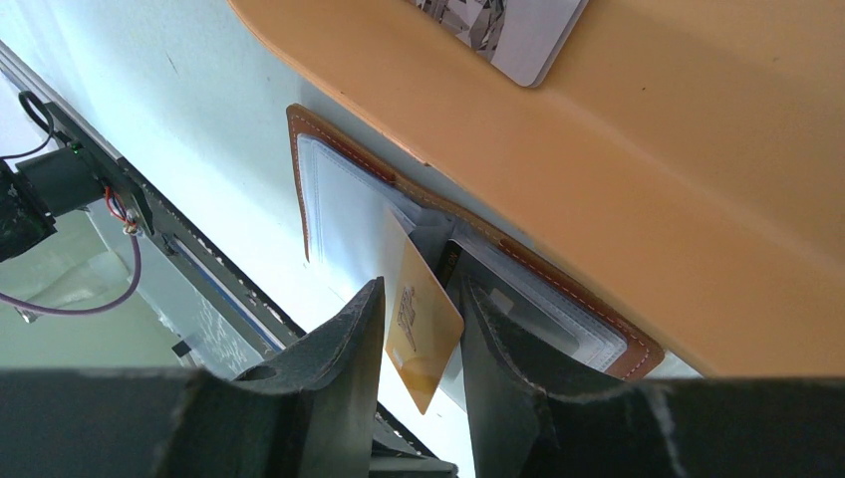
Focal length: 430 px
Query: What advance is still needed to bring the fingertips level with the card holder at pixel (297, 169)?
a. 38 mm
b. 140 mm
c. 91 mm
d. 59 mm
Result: d
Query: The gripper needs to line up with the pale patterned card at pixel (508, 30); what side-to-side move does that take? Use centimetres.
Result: 2.0 cm right
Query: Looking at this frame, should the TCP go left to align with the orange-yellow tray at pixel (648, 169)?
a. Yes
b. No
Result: b
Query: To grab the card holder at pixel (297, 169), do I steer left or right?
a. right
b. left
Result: b
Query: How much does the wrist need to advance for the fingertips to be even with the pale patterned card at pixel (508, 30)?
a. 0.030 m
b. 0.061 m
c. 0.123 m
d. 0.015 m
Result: d
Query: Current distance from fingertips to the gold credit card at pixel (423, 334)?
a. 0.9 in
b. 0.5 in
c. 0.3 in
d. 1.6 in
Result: a
